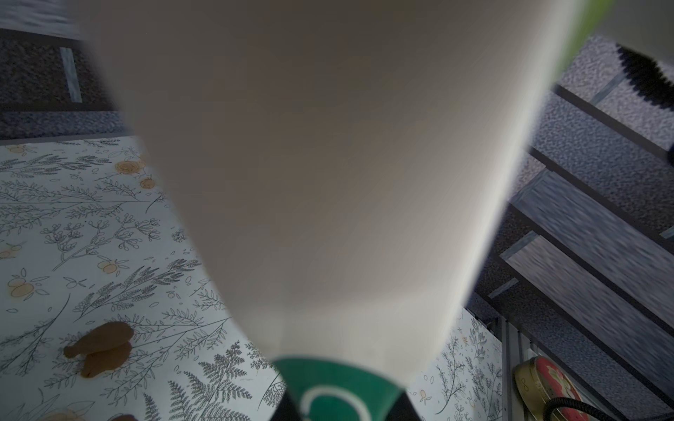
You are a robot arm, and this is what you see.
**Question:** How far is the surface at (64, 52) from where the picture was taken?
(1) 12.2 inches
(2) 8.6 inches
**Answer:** 1

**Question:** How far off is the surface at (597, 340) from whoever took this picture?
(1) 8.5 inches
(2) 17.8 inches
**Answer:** 2

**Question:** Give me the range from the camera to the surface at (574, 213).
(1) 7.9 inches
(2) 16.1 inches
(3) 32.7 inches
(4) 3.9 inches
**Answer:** 2

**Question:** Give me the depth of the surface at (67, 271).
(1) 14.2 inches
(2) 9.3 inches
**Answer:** 2

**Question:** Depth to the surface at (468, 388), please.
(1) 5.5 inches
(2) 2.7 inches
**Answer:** 2

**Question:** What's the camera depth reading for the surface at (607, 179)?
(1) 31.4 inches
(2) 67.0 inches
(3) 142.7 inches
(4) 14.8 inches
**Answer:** 4

